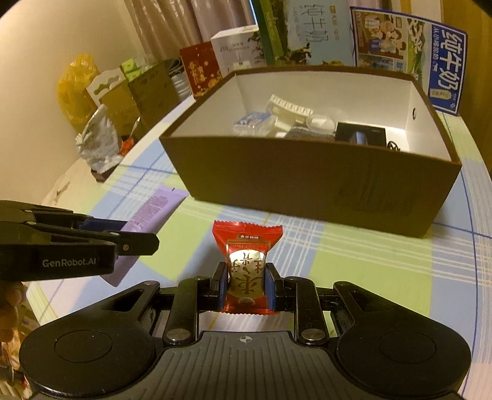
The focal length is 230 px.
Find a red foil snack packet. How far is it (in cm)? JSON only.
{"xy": [245, 245], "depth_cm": 14.1}
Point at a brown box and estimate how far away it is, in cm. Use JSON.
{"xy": [378, 188], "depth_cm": 19.7}
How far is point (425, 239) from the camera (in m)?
0.218
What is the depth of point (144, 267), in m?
0.290
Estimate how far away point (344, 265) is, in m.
0.232
